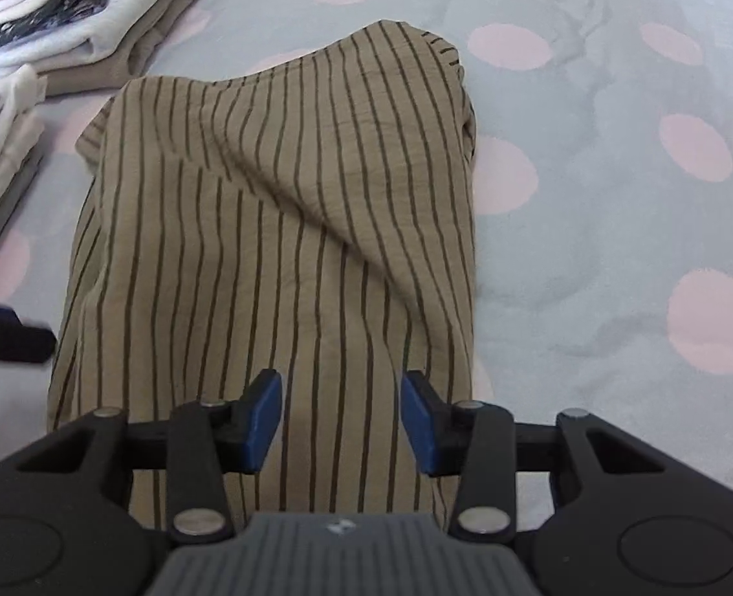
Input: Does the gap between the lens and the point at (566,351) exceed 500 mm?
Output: nope
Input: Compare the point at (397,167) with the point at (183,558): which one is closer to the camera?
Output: the point at (183,558)
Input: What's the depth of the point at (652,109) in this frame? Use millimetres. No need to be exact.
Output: 310 mm
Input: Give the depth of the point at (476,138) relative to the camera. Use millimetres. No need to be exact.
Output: 306 mm
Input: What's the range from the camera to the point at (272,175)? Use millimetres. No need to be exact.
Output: 249 mm
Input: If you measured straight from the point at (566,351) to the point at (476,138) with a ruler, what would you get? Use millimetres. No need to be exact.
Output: 154 mm
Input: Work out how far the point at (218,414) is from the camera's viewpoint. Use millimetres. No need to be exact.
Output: 94 mm
